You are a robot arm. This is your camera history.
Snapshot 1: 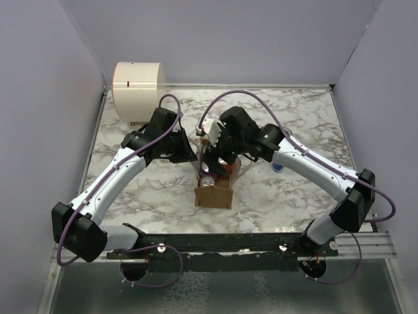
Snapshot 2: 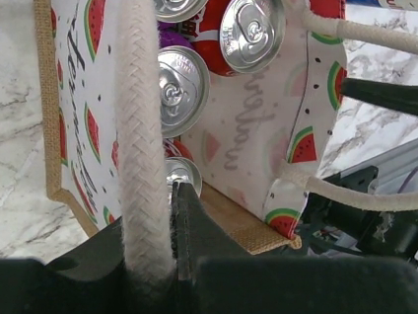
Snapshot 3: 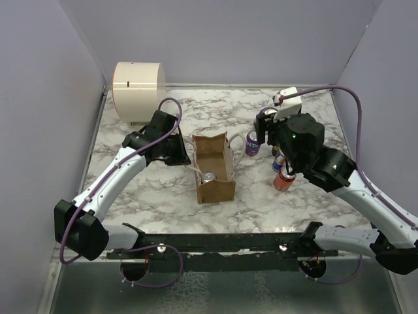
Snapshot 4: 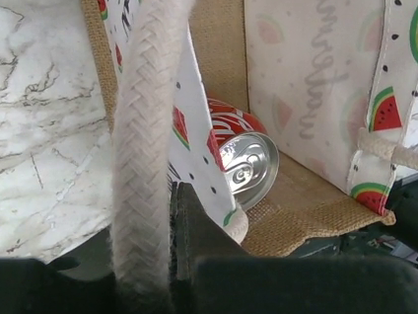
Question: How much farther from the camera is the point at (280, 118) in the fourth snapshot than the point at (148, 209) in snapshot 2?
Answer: 9.5 in

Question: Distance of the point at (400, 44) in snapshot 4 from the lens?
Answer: Approximately 8.7 in

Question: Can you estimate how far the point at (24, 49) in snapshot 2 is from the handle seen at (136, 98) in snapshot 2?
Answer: Approximately 9.0 in

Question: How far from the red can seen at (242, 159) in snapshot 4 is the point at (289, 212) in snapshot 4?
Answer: Approximately 1.8 in

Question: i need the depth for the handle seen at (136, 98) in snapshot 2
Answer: Approximately 3.1 in

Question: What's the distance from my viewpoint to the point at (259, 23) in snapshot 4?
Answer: Approximately 11.9 in

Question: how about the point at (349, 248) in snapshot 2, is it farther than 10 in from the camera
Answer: Yes

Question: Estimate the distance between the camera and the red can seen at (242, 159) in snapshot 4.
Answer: Approximately 8.8 in

